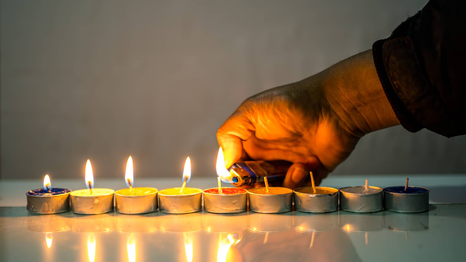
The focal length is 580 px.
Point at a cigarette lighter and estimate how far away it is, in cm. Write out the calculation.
Location: (258, 172)
Edges: (231, 175), (291, 165)
Apparent span = sqrt((291 - 231)**2 + (175 - 165)**2) = 61 px
Real span ~ 5.6 cm
Distance from the camera = focal length * real span / apparent span = 580 * 5.6 / 61 = 53.2 cm
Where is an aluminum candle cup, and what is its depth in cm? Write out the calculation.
Location: (406, 199)
Edges: (383, 198), (428, 200)
Apparent span = sqrt((428 - 383)**2 + (200 - 198)**2) = 45 px
Real span ~ 3.6 cm
Distance from the camera = focal length * real span / apparent span = 580 * 3.6 / 45 = 46.4 cm
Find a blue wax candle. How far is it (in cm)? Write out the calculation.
Location: (46, 192)
Edges: (26, 193), (70, 190)
Apparent span = sqrt((70 - 26)**2 + (193 - 190)**2) = 44 px
Real span ~ 3.8 cm
Distance from the camera = focal length * real span / apparent span = 580 * 3.8 / 44 = 50.1 cm
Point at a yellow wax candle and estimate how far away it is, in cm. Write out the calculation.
Location: (93, 193)
Edges: (70, 193), (114, 191)
Apparent span = sqrt((114 - 70)**2 + (193 - 191)**2) = 44 px
Real span ~ 3.9 cm
Distance from the camera = focal length * real span / apparent span = 580 * 3.9 / 44 = 51.4 cm
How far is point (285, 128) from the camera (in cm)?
58.8
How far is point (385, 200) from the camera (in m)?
0.48
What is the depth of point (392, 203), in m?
0.47
